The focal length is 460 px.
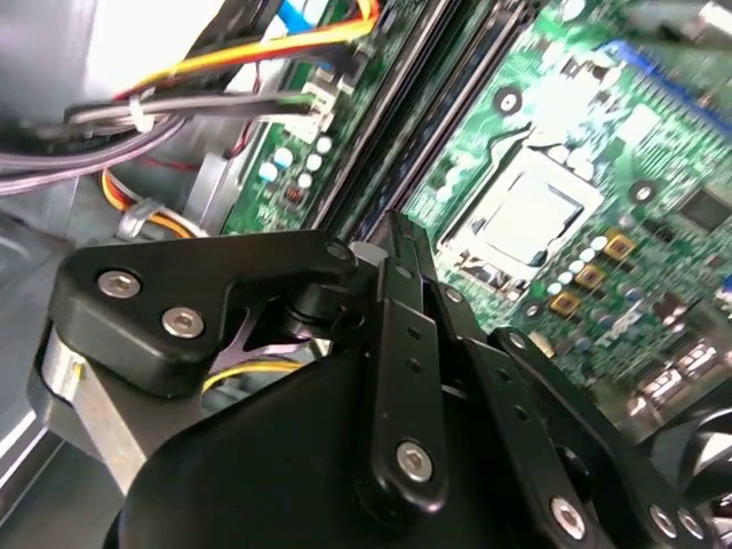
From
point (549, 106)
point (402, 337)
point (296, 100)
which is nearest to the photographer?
point (402, 337)

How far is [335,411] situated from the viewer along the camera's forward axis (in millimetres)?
75

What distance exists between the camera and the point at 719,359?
0.673ft

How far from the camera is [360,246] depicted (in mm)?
138

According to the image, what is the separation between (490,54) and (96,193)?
0.541 ft

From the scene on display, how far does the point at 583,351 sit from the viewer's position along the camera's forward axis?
0.245 metres

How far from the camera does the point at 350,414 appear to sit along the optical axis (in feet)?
0.247

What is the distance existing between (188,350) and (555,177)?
173 millimetres

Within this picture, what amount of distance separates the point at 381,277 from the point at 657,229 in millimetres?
159

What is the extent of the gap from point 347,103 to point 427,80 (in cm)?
3.3

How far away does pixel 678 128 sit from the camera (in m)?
0.184

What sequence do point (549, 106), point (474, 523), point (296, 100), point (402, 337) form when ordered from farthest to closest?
point (549, 106) > point (296, 100) > point (402, 337) > point (474, 523)

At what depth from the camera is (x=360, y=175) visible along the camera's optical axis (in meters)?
0.196

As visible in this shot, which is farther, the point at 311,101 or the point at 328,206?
the point at 328,206

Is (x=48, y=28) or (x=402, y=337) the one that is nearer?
(x=402, y=337)

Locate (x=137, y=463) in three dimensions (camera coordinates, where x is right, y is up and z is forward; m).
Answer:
(-0.032, -0.027, 0.063)

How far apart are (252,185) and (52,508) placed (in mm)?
162

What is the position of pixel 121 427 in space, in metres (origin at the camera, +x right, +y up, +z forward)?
(-0.035, -0.023, 0.066)

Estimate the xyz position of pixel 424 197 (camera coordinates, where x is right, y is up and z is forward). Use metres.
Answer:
(0.027, 0.033, 0.205)

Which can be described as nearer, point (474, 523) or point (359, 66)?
point (474, 523)

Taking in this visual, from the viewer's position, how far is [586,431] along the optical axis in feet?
0.315

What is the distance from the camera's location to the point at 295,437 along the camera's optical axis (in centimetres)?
6.6

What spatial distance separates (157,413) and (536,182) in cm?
17.5
